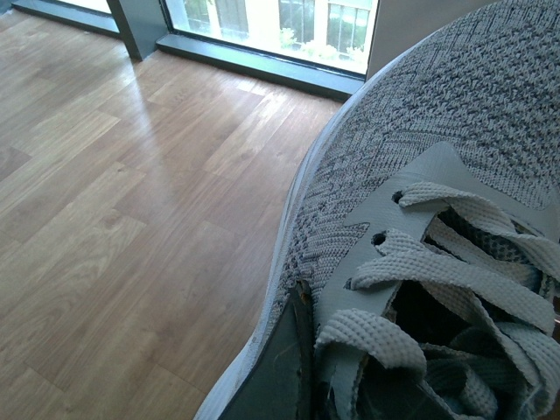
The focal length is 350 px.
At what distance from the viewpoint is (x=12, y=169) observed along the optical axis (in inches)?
38.37

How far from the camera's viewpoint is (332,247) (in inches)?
3.61

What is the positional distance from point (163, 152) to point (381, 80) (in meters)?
0.970

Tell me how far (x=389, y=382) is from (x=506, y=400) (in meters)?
0.036

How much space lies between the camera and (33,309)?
2.318ft

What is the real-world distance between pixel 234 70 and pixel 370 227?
130.1 centimetres

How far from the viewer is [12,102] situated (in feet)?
3.882

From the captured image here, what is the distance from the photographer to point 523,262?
8.4 centimetres

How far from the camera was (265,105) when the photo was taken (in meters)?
1.156

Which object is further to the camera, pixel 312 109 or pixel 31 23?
pixel 31 23

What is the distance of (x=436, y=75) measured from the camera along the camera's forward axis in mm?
107

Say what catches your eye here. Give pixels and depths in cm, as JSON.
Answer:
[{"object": "floor", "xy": [132, 220], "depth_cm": 84.4}, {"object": "shoe", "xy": [437, 131], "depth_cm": 10.0}]

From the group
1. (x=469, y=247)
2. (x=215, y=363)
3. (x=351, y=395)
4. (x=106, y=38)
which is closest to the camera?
(x=351, y=395)

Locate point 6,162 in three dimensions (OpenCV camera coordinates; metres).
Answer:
(-0.787, -0.151, 0.994)

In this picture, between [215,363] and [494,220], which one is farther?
[215,363]

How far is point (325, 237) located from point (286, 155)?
0.905 meters

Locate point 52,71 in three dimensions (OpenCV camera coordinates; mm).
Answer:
(-871, -549, 1324)

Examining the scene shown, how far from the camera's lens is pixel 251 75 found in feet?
4.085
